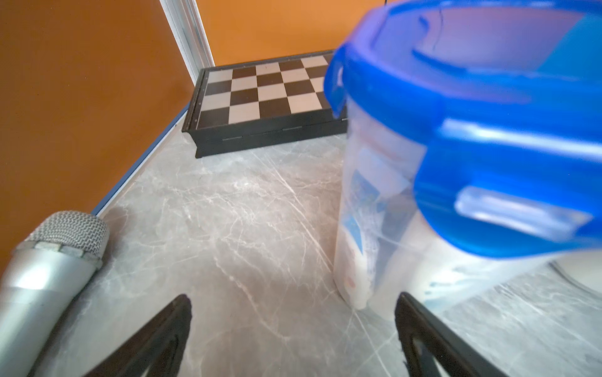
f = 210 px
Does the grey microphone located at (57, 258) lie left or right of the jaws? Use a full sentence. Relative to my fingers, the grey microphone located at (57, 258) is on my left.
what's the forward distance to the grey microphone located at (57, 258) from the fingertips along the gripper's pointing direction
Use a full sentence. In the gripper's forward direction, the gap from the tips to the grey microphone located at (57, 258) measures 4.6 centimetres.
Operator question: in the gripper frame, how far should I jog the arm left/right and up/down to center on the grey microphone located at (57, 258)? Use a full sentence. In the tool frame, pointing the fingers straight at the grey microphone located at (57, 258) calls for a shift of 16.4 centimetres left and 2.0 centimetres down.
